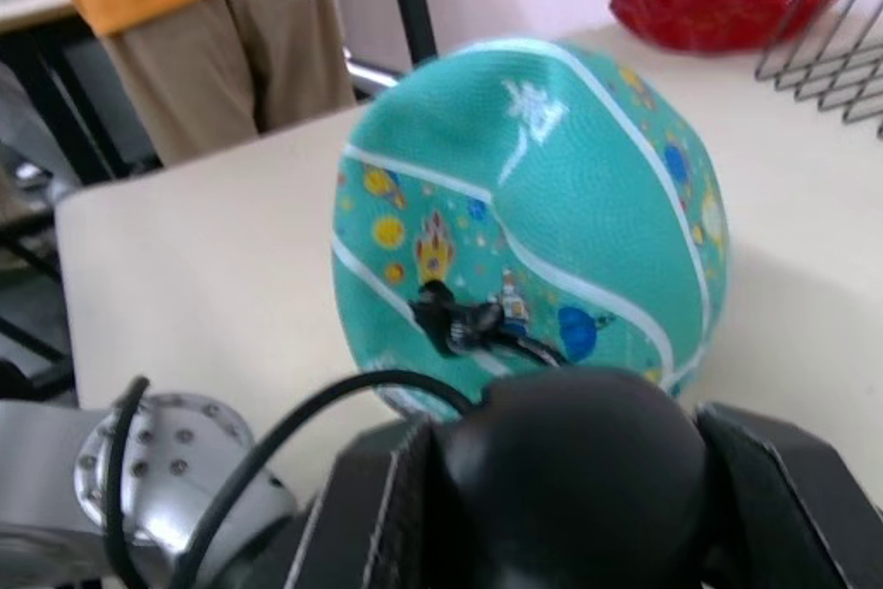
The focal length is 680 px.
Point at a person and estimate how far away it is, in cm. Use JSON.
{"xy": [210, 33], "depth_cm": 99.0}
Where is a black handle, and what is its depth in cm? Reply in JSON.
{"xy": [570, 500], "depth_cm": 7.8}
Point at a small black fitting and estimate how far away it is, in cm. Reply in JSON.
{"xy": [463, 319], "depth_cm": 25.1}
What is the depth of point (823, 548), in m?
0.062
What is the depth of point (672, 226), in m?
0.227
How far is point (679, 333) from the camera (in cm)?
23.5
